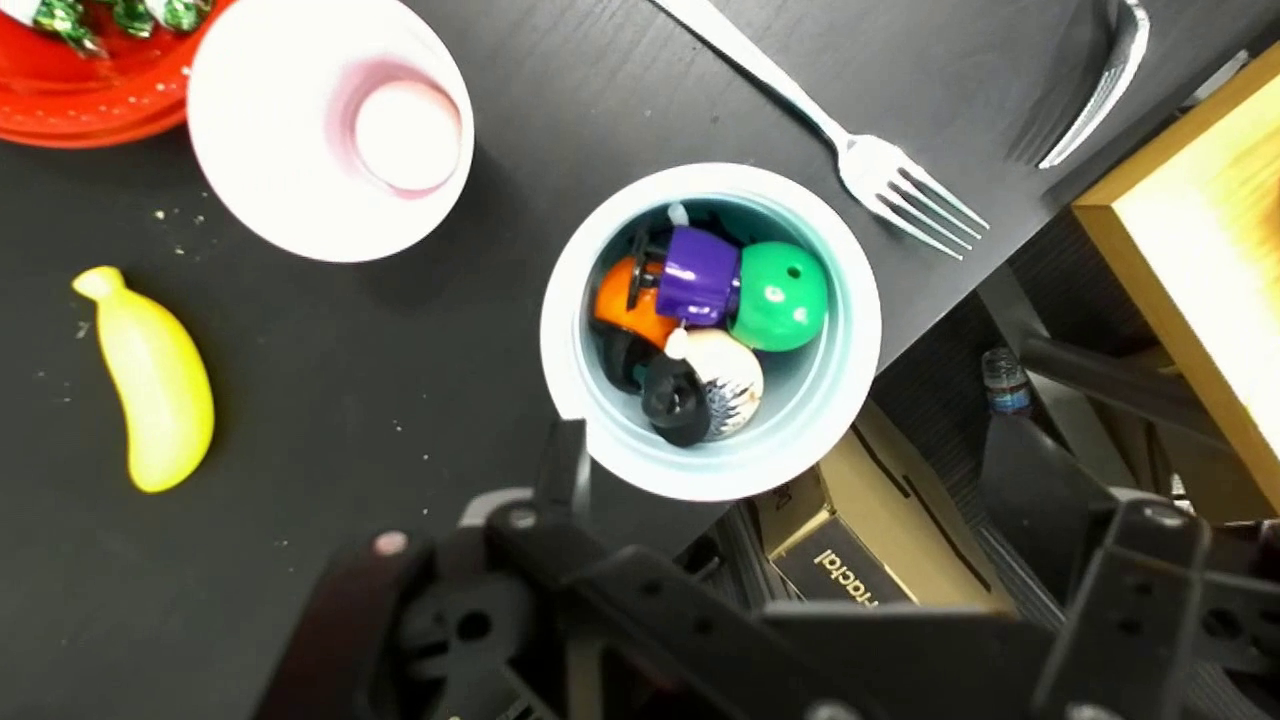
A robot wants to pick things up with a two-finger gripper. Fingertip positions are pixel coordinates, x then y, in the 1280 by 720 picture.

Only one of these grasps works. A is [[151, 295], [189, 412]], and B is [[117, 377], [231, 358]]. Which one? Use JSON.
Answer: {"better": "B", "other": "too_narrow"}

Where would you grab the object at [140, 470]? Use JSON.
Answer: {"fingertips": [[106, 371], [232, 336]]}

